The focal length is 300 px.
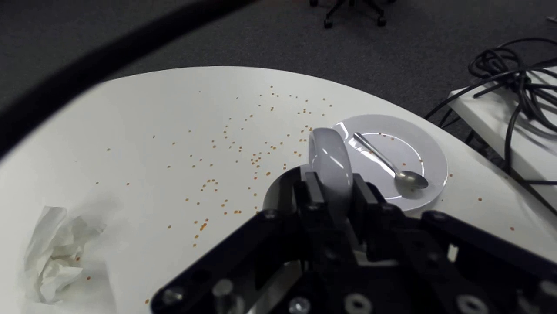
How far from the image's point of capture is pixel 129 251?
40.7 cm

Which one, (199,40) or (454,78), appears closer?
(454,78)

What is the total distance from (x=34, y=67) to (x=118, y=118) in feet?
7.298

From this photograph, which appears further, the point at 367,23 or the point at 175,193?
the point at 367,23

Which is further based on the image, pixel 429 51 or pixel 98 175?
pixel 429 51

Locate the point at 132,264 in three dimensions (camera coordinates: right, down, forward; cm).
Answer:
(-18.8, 14.3, 39.5)

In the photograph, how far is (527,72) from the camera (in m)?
0.496

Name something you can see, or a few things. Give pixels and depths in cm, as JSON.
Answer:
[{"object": "white plate", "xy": [437, 175], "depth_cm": 43.3}, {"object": "metal spoon", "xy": [409, 178], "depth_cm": 42.4}]

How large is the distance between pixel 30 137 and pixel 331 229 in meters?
0.683

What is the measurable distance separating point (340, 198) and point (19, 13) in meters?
3.879

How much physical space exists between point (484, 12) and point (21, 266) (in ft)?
9.147

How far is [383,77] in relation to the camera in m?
1.785

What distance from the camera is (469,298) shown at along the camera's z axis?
0.072 metres

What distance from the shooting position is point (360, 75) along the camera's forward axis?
5.956 ft

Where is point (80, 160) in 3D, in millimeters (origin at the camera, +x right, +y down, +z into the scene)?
(-341, 6, 525)

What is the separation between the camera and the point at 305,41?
210.5 cm

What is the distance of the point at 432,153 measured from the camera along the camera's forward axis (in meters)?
0.457

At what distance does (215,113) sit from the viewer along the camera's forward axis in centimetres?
57.4
